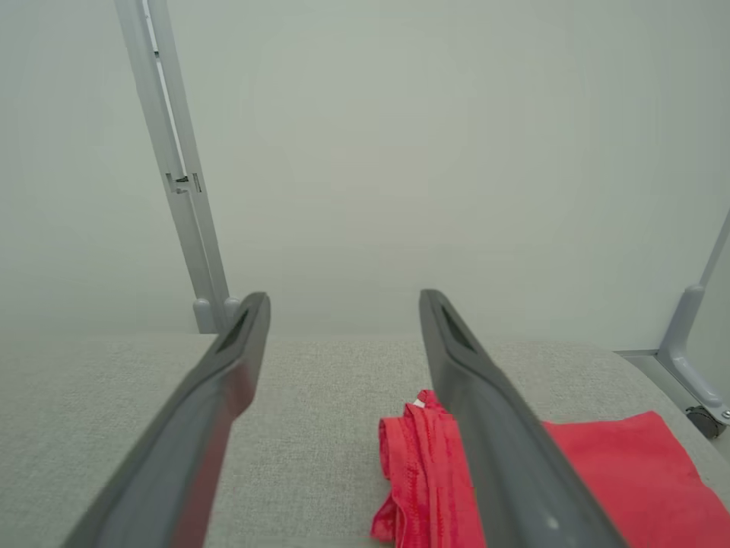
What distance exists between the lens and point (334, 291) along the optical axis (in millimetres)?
770

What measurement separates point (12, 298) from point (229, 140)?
649mm

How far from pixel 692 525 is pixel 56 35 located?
3.077ft

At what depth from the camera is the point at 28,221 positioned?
684 millimetres

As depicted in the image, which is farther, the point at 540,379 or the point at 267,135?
the point at 267,135

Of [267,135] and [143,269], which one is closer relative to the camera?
[267,135]

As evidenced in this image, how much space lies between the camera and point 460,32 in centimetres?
56.9

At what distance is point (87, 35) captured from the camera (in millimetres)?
548

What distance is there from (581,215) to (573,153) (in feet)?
0.387

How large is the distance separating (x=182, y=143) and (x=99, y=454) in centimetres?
52.6

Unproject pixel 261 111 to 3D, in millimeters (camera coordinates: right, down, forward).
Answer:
(-173, -273, 610)

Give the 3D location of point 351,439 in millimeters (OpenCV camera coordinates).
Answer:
(-11, 138, 312)

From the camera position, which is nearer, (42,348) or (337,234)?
(42,348)

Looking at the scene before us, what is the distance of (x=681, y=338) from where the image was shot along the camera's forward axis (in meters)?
0.823

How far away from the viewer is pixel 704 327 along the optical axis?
0.818 m

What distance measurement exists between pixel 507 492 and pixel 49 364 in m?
0.513

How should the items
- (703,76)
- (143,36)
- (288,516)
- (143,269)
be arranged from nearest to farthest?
(288,516), (143,36), (703,76), (143,269)

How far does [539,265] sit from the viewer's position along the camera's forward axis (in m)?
0.755

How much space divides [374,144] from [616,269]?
20.94 inches

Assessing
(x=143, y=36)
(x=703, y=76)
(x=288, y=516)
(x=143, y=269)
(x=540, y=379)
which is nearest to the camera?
(x=288, y=516)

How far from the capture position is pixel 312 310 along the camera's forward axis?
2.595 ft

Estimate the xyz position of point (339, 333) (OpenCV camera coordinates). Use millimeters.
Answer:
(-56, 130, 815)

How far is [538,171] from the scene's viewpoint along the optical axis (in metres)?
0.670
